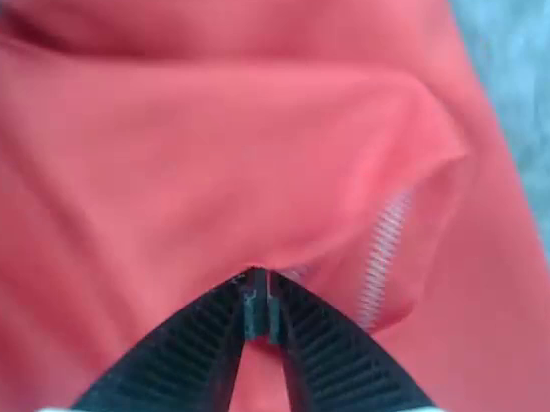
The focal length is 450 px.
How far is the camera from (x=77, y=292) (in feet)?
0.459

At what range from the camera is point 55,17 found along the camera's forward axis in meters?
0.110

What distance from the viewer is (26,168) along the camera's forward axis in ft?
0.410

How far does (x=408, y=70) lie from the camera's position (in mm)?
112

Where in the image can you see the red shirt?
(170, 149)

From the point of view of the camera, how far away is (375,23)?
10.7cm

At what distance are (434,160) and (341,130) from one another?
0.026 metres

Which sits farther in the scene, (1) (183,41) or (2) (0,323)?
(2) (0,323)

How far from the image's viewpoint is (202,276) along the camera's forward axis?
0.136 meters

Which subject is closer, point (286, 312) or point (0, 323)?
point (286, 312)

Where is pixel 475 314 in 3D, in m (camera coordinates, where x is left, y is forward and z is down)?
(-0.065, 0.145, 0.035)

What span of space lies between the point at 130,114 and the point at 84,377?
3.49 inches

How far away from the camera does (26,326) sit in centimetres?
14.2

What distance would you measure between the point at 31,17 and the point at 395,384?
0.116m

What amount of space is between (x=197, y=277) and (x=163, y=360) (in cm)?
4.4

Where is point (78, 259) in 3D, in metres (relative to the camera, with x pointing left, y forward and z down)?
(0.058, 0.135, 0.016)

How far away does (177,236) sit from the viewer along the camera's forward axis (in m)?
0.131
